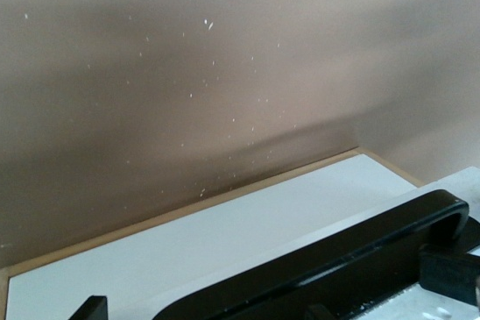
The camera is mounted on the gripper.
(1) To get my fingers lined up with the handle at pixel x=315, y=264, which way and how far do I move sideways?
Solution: 4.6 cm to the right
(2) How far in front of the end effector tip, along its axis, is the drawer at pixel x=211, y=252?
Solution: 9.7 cm
